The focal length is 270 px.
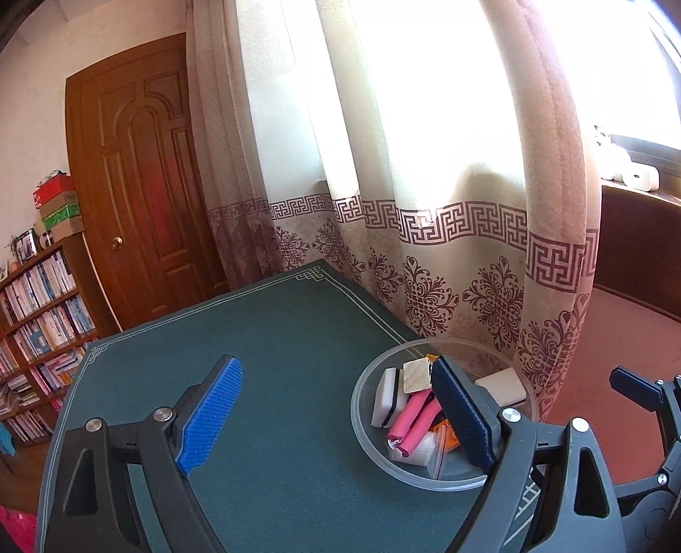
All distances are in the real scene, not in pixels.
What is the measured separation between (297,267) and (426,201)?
0.50 m

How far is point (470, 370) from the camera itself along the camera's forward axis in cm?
33.8

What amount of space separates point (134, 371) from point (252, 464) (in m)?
0.37

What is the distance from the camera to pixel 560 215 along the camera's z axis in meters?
0.18

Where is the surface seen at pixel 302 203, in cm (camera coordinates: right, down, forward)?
(-10.3, -20.1, 72.1)

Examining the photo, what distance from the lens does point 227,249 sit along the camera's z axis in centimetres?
100.9

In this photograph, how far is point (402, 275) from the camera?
47.5cm

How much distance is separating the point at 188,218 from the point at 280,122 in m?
0.92

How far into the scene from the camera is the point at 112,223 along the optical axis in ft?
3.44

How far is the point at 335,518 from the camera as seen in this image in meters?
0.19

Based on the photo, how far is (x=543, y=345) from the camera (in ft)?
0.78

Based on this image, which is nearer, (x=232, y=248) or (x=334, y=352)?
(x=334, y=352)

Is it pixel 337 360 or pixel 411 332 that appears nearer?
pixel 337 360

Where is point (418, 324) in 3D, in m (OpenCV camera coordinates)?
(0.127, 0.078, 0.427)

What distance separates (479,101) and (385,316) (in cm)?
38.9

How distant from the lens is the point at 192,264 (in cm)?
134.9

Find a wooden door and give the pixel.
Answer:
(143,174)

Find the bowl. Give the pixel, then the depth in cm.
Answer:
[365,431], 24.8 cm

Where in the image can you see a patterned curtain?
(428, 208)

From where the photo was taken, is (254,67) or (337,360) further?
(254,67)

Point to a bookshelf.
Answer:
(33, 325)
